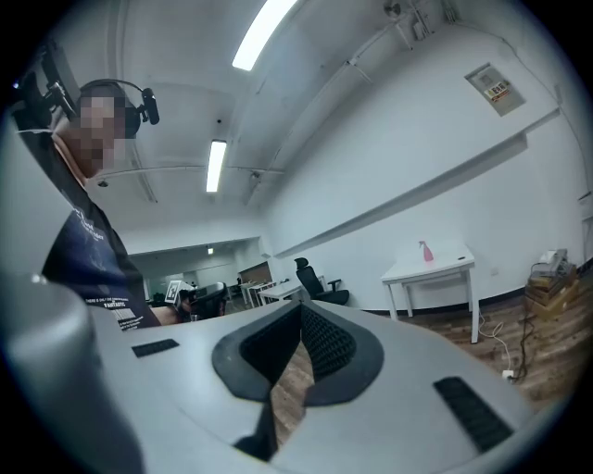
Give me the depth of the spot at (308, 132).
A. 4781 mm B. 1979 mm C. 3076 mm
B. 1979 mm
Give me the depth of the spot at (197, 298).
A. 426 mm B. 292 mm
B. 292 mm
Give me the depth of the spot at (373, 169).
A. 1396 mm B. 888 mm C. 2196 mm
A. 1396 mm
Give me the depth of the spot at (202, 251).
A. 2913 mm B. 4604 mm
B. 4604 mm
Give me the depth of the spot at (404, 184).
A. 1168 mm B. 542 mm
A. 1168 mm
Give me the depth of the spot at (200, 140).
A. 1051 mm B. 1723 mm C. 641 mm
B. 1723 mm
